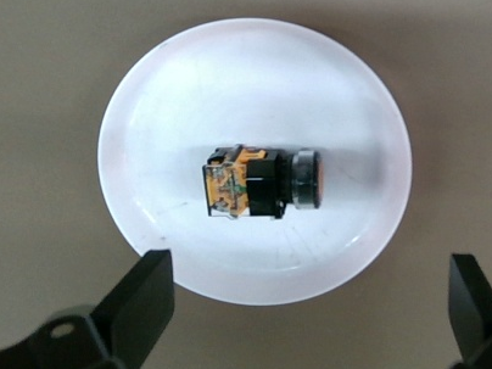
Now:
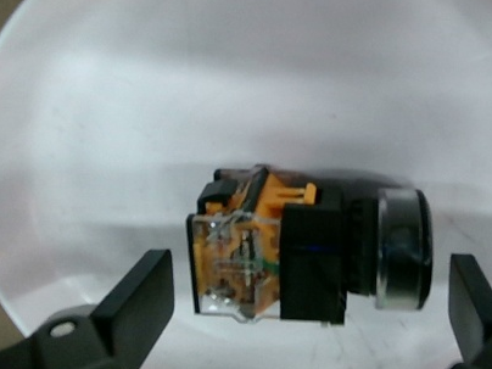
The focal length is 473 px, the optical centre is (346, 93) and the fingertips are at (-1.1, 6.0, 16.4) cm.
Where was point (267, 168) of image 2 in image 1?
[241, 146]
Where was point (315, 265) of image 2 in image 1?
[263, 187]
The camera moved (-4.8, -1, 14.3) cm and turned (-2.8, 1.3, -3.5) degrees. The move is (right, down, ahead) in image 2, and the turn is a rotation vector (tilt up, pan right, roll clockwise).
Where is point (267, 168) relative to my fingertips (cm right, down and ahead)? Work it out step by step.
Same point in image 1: (241, 146)
Lens distortion: small
With the camera's turn undone = (241, 146) rotated by (2.8, -1.3, 3.5) degrees = (228, 116)
Disparity in y = 116 - 168 = -52 px
Pixels from centre = 116 - 93 = 23 px
Depth = (focal length × move down - pixels from centre × move ahead) / disparity = (473 × (-1) - 23 × 14.3) / (-52) = (-473 - 328.9) / (-52) = -801.9 / (-52) = 15.4 cm
Right of the camera = (x - centre x) × depth / focal length = (267 - 346) × 15.4 / 473 = -2.6 cm
Down from the camera = (y - centre y) × depth / focal length = (168 - 93) × 15.4 / 473 = 2.4 cm
Offset = (right, down, depth) - fingertips = (-2.6, 2.4, 15.4) - (-1.1, 6.0, 16.4) = (-1.5, -3.6, -1.0) cm
Would the fingertips close on that exact spot? no
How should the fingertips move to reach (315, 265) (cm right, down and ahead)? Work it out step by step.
Same point in image 1: (263, 187)
Lens distortion: small
With the camera's turn undone = (263, 187) rotated by (2.8, -1.3, 3.5) degrees = (248, 158)
Disparity in y = 158 - 265 = -107 px
Pixels from centre = 158 - 93 = 65 px
Depth = (focal length × move down - pixels from centre × move ahead) / disparity = (473 × (-1) - 65 × 14.3) / (-107) = (-473 - 929.5) / (-107) = -1402.5 / (-107) = 13.1 cm
Right of the camera = (x - centre x) × depth / focal length = (315 - 346) × 13.1 / 473 = -0.9 cm
Down from the camera = (y - centre y) × depth / focal length = (265 - 93) × 13.1 / 473 = 4.8 cm
Offset = (right, down, depth) - fingertips = (-0.9, 4.8, 13.1) - (-1.1, 6.0, 16.4) = (0.2, -1.2, -3.3) cm
Would the fingertips close on that exact spot? maybe
